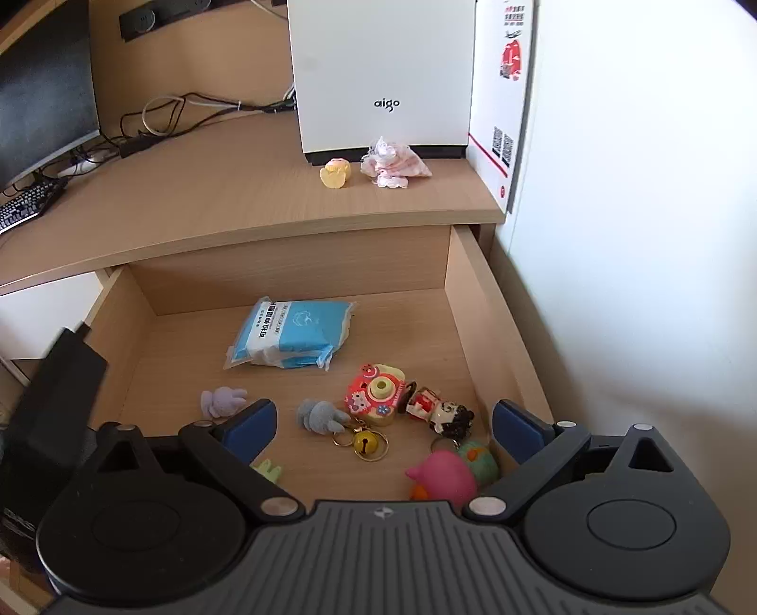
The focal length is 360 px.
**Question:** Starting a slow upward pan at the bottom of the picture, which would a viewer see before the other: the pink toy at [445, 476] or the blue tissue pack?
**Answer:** the pink toy

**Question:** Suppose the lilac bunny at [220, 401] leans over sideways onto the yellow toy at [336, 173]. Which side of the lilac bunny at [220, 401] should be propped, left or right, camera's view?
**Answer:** right

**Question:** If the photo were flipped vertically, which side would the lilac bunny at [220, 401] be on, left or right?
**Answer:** left

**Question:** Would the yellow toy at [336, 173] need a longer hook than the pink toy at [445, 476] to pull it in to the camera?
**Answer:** yes

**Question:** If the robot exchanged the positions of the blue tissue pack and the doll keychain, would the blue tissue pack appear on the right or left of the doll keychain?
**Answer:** right

